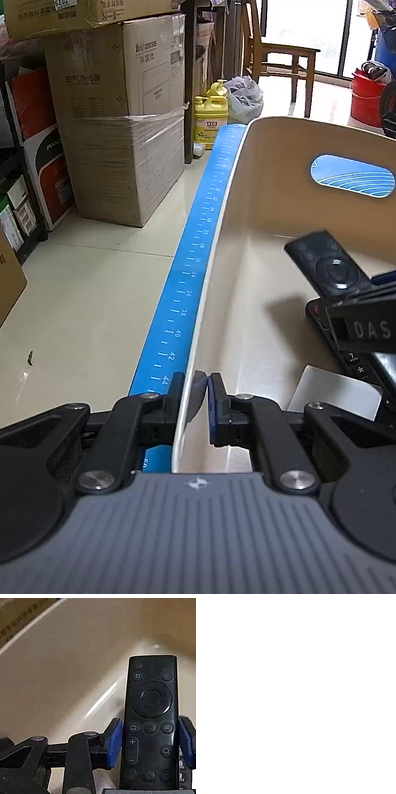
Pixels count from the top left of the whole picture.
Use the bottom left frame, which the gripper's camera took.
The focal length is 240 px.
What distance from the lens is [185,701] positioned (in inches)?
8.93

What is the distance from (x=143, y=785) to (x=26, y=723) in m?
0.104

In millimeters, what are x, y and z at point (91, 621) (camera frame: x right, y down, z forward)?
(-6, -57, 181)

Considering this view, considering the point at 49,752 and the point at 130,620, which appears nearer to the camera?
the point at 49,752

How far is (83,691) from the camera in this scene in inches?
8.90

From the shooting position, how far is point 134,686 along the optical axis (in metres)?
0.143

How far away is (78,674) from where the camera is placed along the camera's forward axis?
0.205 meters

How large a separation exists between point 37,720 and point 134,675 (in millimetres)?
92

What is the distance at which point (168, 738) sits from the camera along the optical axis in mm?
125

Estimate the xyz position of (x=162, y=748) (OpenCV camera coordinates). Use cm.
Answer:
(3.3, 2.9, 12.4)

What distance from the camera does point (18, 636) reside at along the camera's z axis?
138mm

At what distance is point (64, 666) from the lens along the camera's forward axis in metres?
0.185

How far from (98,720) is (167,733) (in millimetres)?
110

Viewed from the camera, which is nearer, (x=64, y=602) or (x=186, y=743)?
(x=186, y=743)

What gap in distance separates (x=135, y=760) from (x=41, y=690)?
9.1 cm

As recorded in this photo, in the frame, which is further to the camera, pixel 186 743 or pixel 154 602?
pixel 154 602

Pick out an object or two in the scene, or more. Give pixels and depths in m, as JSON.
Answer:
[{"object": "slim black plastic remote", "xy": [149, 722], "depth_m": 0.131}, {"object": "beige plastic tub", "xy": [74, 623], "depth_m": 0.168}]

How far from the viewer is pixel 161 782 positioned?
11.8 cm
